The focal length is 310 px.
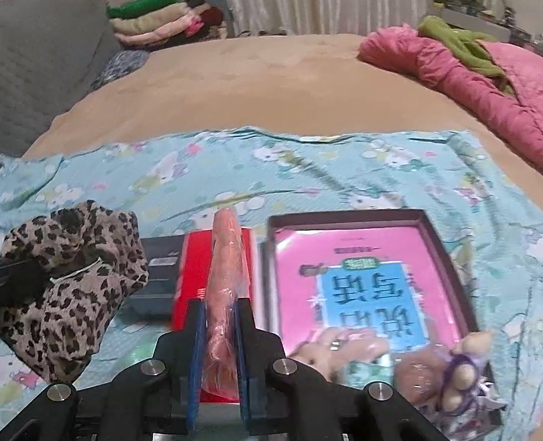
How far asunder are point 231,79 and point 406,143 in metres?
0.626

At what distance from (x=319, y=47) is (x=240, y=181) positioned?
1.118 metres

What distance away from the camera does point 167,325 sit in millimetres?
329

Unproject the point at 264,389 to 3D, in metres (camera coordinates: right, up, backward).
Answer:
(0.000, -0.046, -0.075)

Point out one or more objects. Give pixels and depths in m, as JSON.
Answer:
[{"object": "pink tray", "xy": [442, 258], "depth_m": 0.353}, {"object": "pink pack", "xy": [224, 265], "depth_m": 0.138}, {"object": "red pack", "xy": [189, 280], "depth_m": 0.269}]

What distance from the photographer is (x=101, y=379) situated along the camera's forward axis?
265 mm

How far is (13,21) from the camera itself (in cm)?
65.2

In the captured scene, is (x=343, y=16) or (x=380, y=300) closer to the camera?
(x=380, y=300)

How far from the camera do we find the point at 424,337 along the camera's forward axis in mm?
294

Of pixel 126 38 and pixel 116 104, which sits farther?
pixel 126 38

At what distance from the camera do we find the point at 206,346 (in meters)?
0.105

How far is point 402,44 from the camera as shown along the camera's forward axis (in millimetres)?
898

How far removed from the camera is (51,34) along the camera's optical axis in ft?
2.886

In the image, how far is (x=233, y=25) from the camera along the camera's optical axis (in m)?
2.325

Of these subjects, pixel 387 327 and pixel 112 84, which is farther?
pixel 112 84

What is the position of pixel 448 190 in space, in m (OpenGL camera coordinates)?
(0.317, 0.053, -0.477)

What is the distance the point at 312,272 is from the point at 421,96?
2.483ft

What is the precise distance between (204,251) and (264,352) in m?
0.213
